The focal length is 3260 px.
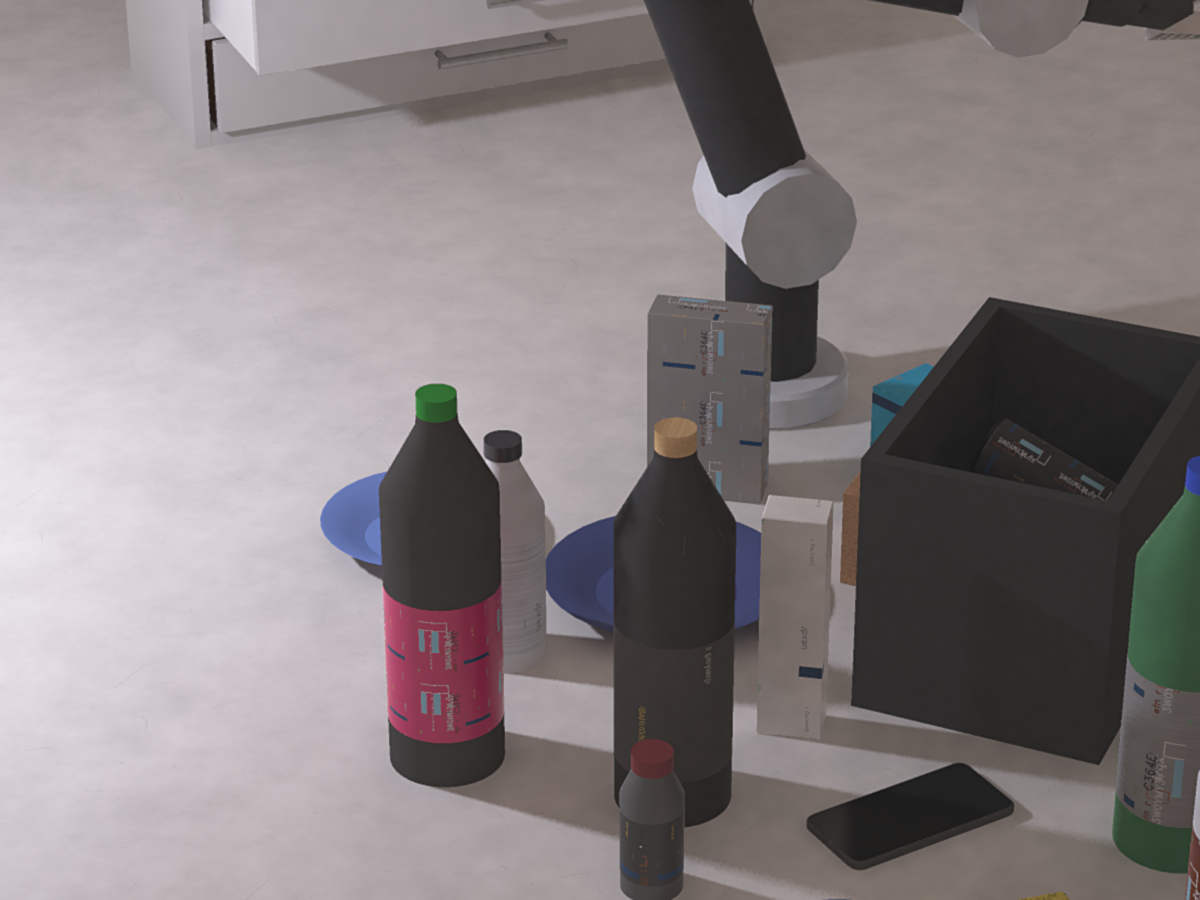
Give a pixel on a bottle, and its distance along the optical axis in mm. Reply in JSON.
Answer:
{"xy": [652, 825], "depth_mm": 2280}

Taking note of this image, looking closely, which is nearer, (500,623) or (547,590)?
(500,623)

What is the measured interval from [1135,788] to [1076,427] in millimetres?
432

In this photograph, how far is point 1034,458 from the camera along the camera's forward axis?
2.535 meters

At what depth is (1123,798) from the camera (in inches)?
92.32

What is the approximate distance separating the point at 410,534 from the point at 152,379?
0.747 metres

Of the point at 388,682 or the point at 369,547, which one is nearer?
the point at 388,682

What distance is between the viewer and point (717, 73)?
2.772 metres

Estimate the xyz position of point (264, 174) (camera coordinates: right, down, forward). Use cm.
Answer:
(-35.3, -29.0, 342.9)

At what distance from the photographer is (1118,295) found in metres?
3.168

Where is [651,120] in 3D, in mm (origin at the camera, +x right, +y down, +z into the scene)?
(56, -359, 3551)

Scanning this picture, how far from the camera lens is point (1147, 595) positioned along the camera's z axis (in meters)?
2.255

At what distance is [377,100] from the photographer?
11.597 feet

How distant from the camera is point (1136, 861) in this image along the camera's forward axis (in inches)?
92.60

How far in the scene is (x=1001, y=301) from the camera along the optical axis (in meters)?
2.660

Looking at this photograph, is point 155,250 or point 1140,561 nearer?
point 1140,561

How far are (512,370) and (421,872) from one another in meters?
0.786

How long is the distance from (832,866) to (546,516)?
0.550 metres
